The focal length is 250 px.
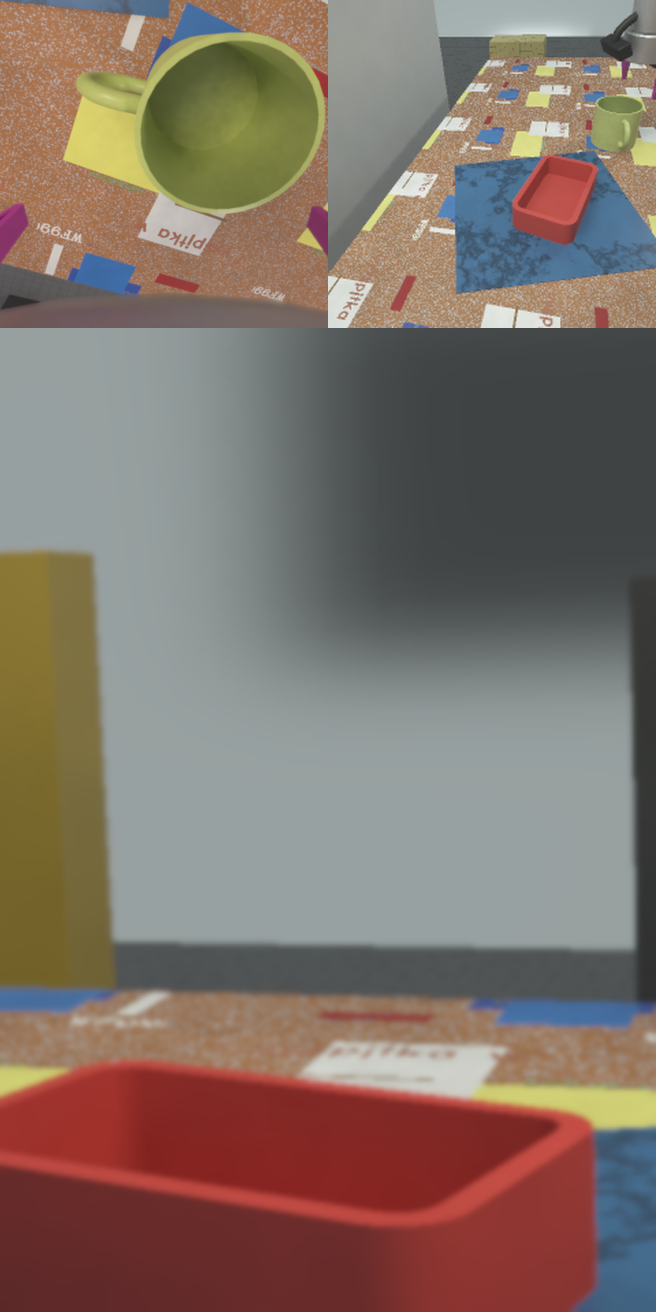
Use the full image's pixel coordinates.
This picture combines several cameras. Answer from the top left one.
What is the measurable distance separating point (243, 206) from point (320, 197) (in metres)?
0.15

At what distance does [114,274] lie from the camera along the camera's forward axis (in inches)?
10.98

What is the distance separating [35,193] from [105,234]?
76mm

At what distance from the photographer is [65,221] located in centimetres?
24.6

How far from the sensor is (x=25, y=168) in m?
0.22

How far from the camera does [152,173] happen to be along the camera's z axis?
128mm

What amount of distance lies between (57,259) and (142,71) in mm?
210

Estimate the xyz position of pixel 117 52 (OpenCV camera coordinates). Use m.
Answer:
(-0.033, -0.080, 0.178)

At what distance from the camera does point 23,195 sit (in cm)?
23.2

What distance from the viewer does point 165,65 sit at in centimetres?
10.3

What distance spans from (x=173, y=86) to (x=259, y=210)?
0.480 feet

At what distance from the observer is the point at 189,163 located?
7.18 inches

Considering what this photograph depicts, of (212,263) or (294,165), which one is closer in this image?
(294,165)

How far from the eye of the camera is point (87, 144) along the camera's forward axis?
210 mm

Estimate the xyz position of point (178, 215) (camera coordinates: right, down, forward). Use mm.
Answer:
(14, 49, 244)

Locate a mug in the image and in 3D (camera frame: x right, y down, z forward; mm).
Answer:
(220, 119), at (45, -36, 197)
